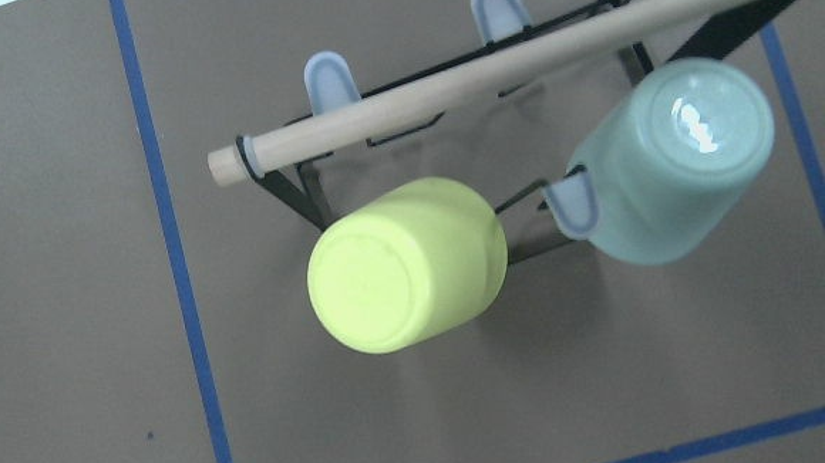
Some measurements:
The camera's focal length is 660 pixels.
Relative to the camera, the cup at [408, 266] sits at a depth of 26 centimetres.
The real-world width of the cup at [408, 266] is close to 6 centimetres.
